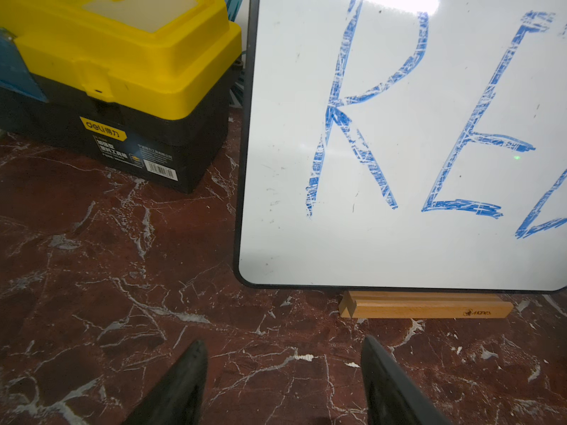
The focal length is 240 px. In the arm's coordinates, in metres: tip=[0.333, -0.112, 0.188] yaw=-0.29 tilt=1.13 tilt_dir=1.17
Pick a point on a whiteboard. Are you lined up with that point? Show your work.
Whiteboard: at (422, 147)
Going straight down, the gripper lands at: (241, 380)
Gap right in the image: about 0.110 m
Gap up in the image: about 0.133 m
Image right, in the arm's axes = (cos(yaw), sin(yaw)) = (cos(-0.29), sin(-0.29)) = (0.958, -0.286)
Image up, in the arm's axes = (-sin(yaw), cos(yaw)) = (0.286, 0.958)
Move = gap right * image right + gap up * image up = 0.110 * (0.958, -0.286) + 0.133 * (0.286, 0.958) = (0.143, 0.096) m
Target = tip + move = (0.333, -0.112) + (0.143, 0.096) = (0.476, -0.016) m
Distance to move = sqrt(0.143^2 + 0.096^2) = 0.172 m
Lined up (within 0.02 m)? 0.172 >= 0.02, so no
